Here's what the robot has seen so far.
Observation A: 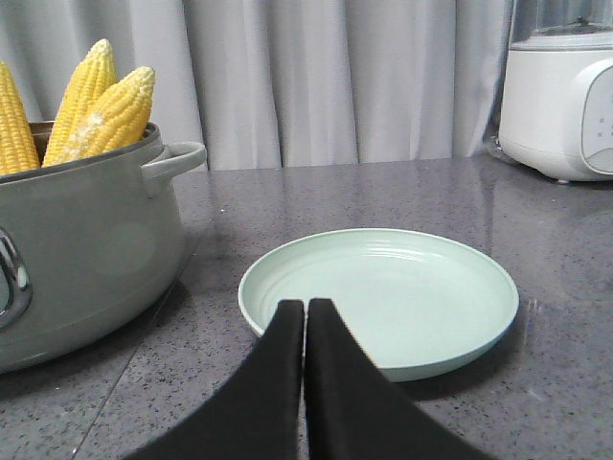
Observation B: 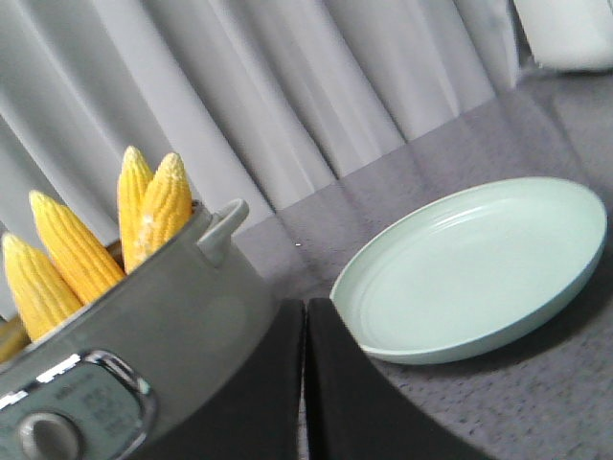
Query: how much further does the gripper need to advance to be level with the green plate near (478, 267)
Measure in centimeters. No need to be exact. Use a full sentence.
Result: Ignoring sideways offset, the green plate near (478, 267) is ahead of the fingertips along the approach axis by 20 cm.
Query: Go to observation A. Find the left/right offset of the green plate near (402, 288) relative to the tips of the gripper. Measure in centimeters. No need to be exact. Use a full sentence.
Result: For the fingers to line up with the green plate near (402, 288), the hand should shift 8 cm to the right.
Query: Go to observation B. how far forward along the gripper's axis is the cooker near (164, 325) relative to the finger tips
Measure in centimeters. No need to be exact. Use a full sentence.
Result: Along the tool axis, the cooker near (164, 325) sits beyond the tool tip by 17 cm.
